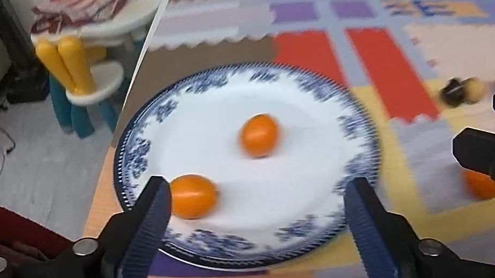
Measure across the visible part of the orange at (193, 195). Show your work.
Actual span ≈ 3.1 cm
Edges: (192, 174), (196, 218)
Span in pixels = √((196 − 192)² + (218 − 174)²) = 44 px
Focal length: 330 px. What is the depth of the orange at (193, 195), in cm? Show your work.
Depth = focal length × actual span / span in pixels = 330 × 3.1 / 44 = 23.2 cm
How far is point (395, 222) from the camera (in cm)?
8.5
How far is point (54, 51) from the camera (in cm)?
100.6
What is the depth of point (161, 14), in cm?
50.3
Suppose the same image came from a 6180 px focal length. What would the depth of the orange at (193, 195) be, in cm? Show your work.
Depth = focal length × actual span / span in pixels = 6180 × 3.1 / 44 = 435.4 cm
